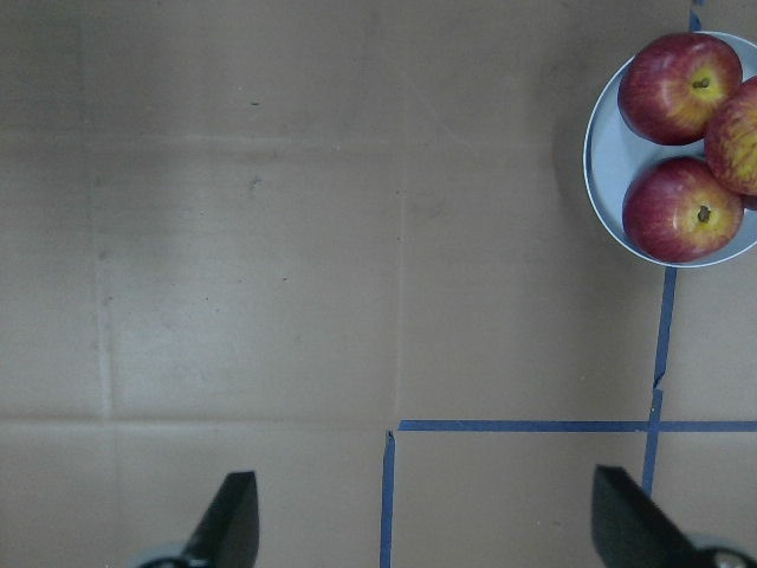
### Please estimate the fingertips' distance from the plate at (603,179). I need it in meters.
0.365 m

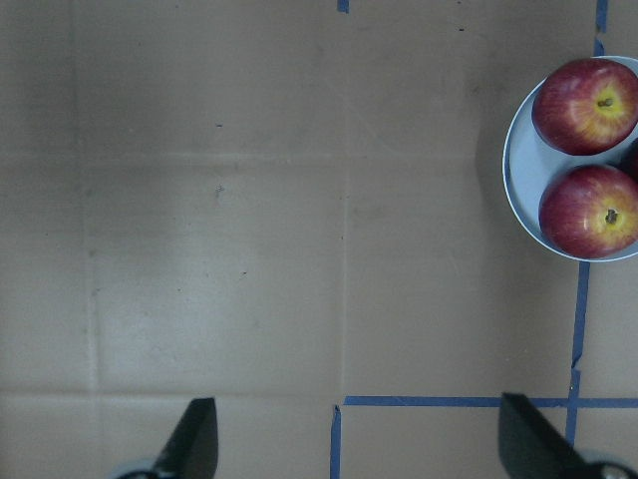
### Please estimate the fingertips' distance from the plate at (518,170). I need it in meters.
0.342 m

